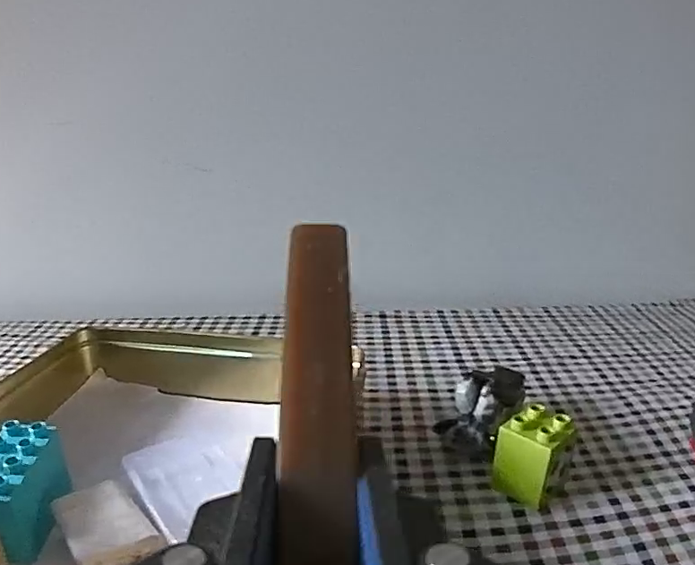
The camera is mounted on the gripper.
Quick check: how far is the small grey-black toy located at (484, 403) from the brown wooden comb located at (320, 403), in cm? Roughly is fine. 16 cm
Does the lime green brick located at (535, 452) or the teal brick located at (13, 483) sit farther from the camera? The lime green brick
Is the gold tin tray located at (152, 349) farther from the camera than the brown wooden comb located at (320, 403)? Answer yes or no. Yes
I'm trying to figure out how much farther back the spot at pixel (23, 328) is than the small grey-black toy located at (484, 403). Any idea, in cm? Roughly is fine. 19 cm
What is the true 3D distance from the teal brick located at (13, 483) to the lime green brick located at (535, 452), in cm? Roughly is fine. 22 cm
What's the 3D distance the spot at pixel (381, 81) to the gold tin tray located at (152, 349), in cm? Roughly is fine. 29 cm
